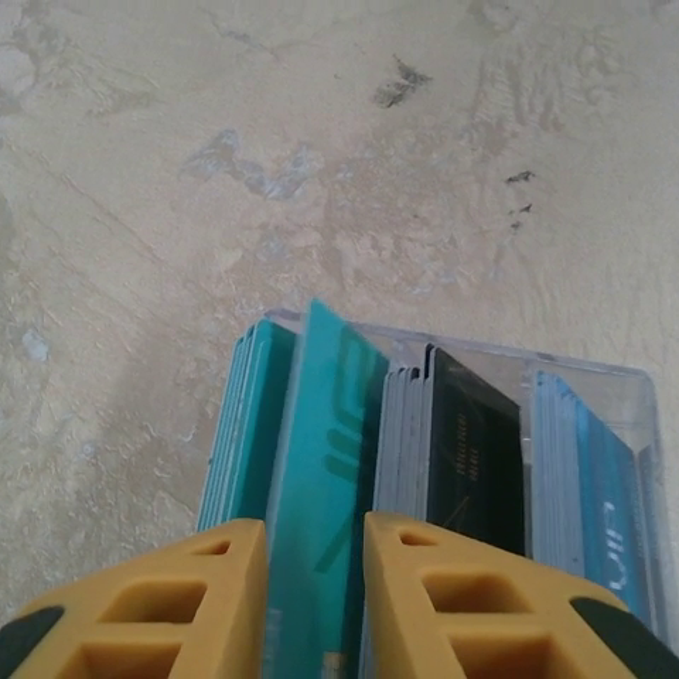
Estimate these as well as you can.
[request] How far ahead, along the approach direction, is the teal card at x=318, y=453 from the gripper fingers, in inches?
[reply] About 1 inch
